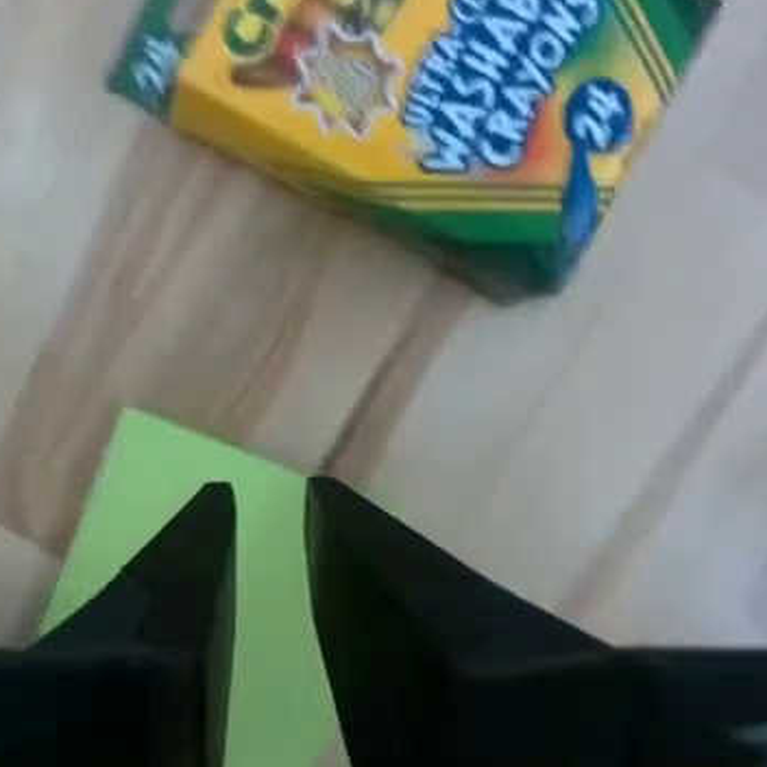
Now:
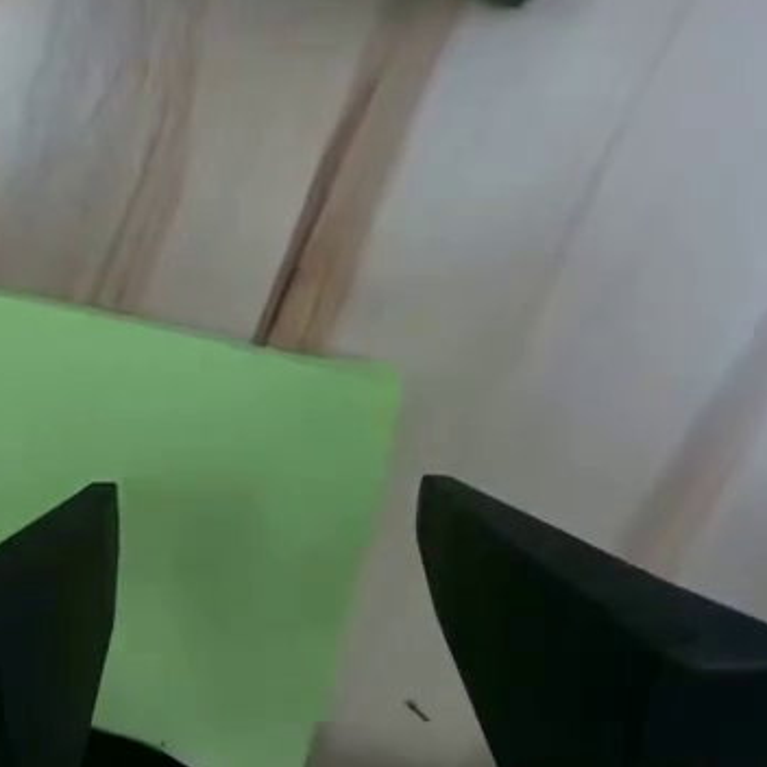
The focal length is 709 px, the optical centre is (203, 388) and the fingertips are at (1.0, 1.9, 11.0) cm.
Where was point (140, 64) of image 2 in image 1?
[276, 296]
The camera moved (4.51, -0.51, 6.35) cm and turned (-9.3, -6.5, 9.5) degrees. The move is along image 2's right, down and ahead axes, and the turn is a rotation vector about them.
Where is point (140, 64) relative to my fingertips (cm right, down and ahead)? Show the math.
Match in image 1: (276, 296)
Lens distortion: small
With the camera's turn undone = (276, 296) rotated by (9.3, 6.5, -9.5) degrees = (336, 155)
Shift in x = 336 − 140 = 196 px
Pixels from centre = 336 − 203 = 133 px
Depth = (focal length × move right − pixels from centre × move ahead) / shift = (709 × 4.51 − 133 × 6.35) / 196 = (3197.59 − 844.55) / 196 = 2353.04 / 196 = 12.0 cm
Right of the camera = (x − centre x) × depth / focal length = (140 − 203) × 12.0 / 709 = -1.1 cm
Down from the camera = (y − centre y) × depth / focal length = (64 − 388) × 12.0 / 709 = -5.5 cm
From the fingertips = (right, down, depth) − fingertips = (-1.1, -5.5, 12.0) − (1.0, 1.9, 11.0) = (-2.1, -7.4, 1.0) cm
Between the fingers? no
